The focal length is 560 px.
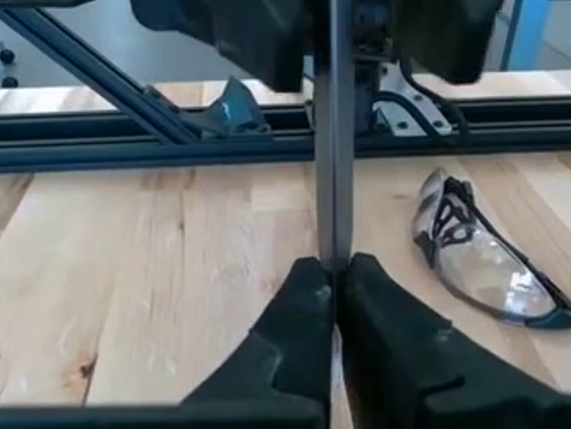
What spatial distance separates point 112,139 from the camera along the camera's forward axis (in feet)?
1.51

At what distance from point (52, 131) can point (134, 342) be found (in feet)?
0.84

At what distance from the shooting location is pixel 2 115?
1.607ft

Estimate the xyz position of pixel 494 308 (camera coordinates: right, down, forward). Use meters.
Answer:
(0.122, 0.054, 0.329)

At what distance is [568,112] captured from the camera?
1.706 ft

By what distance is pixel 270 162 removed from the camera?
46.7 centimetres

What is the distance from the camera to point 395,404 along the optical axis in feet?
0.23

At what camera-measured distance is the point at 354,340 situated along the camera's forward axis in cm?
8.9

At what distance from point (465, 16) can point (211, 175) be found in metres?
0.39

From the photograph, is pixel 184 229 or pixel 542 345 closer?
pixel 542 345

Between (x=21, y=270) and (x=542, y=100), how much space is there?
1.539ft

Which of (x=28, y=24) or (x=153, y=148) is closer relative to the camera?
(x=28, y=24)

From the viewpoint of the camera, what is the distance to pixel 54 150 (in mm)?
448

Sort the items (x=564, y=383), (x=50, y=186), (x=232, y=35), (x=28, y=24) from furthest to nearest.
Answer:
(x=50, y=186), (x=28, y=24), (x=564, y=383), (x=232, y=35)

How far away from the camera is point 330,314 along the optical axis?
85mm

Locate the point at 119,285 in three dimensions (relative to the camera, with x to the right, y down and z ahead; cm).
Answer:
(-10.3, 4.4, 34.2)

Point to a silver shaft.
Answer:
[331, 91]

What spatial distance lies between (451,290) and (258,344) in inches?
11.48
